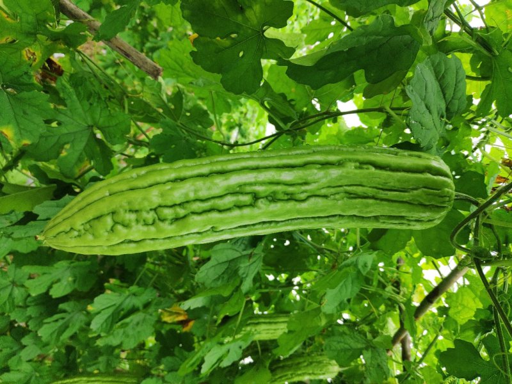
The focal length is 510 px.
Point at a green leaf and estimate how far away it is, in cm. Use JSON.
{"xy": [360, 54], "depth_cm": 35.9}
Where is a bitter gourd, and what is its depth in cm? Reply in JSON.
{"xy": [253, 200], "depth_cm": 34.5}
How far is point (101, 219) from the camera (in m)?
0.321
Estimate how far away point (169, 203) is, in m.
0.329
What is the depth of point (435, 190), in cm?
36.7
